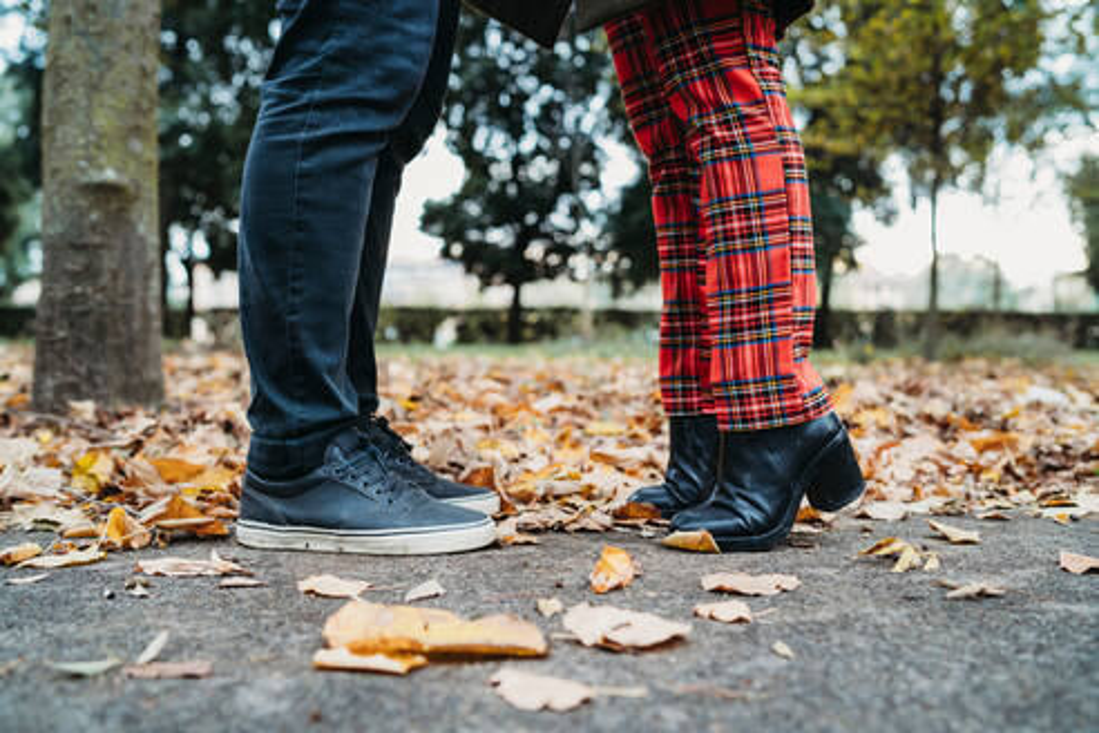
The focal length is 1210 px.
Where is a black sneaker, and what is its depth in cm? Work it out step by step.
Location: (354, 510)
Opposite edges: (242, 499), (494, 526)
Apparent size = √((494 − 242)² + (526 − 499)²) = 253 px
True size ≈ 28.2 cm
Distance from the camera = focal length × true size / apparent size = 1210 × 28.2 / 253 = 134.9 cm
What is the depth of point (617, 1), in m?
1.386
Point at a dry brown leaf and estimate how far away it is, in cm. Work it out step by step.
Location: (429, 633)
Opposite edges: (325, 624), (546, 642)
Apparent size = √((546 − 325)² + (642 − 624)²) = 222 px
True size ≈ 18.5 cm
Distance from the camera = focal length × true size / apparent size = 1210 × 18.5 / 222 = 100.8 cm
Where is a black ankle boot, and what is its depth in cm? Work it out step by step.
Location: (776, 483)
Opposite edges: (677, 530), (849, 441)
Apparent size = √((849 − 677)² + (530 − 441)²) = 194 px
True size ≈ 21.9 cm
Distance from the camera = focal length × true size / apparent size = 1210 × 21.9 / 194 = 136.6 cm
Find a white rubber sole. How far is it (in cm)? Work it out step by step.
Location: (367, 539)
Opposite edges: (237, 537), (494, 539)
Apparent size = √((494 − 237)² + (539 − 537)²) = 257 px
True size ≈ 28.3 cm
Distance from the camera = focal length × true size / apparent size = 1210 × 28.3 / 257 = 133.2 cm
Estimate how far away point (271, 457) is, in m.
1.357
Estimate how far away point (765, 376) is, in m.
1.359
